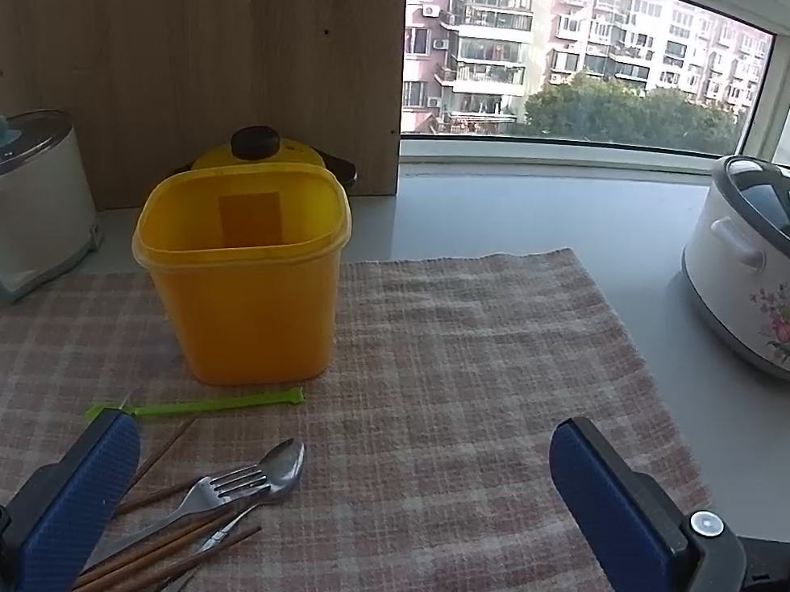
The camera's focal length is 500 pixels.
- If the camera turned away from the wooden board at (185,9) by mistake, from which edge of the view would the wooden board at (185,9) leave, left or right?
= left
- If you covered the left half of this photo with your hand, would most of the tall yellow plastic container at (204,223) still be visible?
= no
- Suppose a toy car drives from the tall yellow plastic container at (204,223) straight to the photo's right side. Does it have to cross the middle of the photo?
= yes
